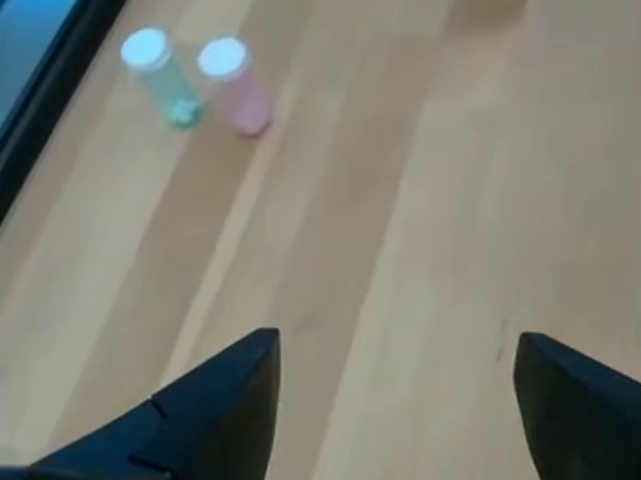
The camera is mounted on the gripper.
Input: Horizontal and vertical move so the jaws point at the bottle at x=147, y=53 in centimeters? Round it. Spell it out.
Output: twelve centimetres to the left, five centimetres up
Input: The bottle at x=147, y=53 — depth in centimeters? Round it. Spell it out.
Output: thirty-three centimetres
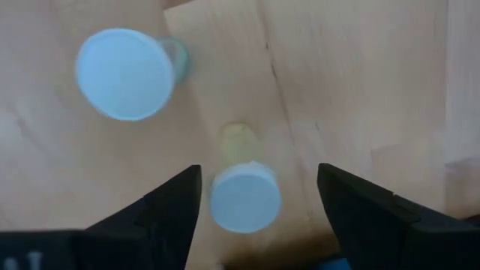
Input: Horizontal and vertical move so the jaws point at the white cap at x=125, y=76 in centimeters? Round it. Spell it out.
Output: four centimetres to the left, five centimetres up
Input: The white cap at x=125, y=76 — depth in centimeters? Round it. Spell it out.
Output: seven centimetres
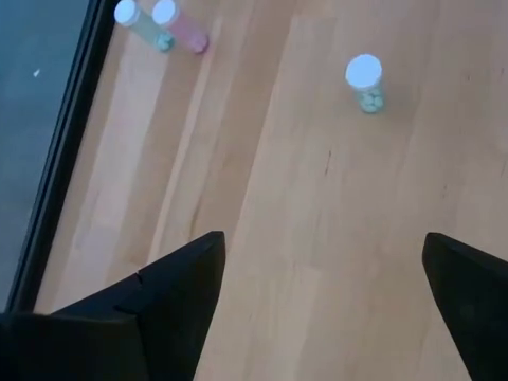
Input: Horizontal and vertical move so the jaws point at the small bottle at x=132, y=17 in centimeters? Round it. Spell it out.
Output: seventeen centimetres to the left, eleven centimetres up
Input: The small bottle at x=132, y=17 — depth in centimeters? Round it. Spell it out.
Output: thirty-four centimetres
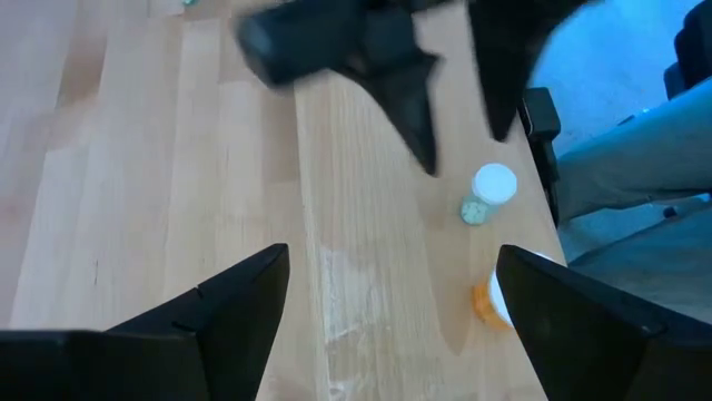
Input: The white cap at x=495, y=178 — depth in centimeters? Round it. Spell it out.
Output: twenty-three centimetres
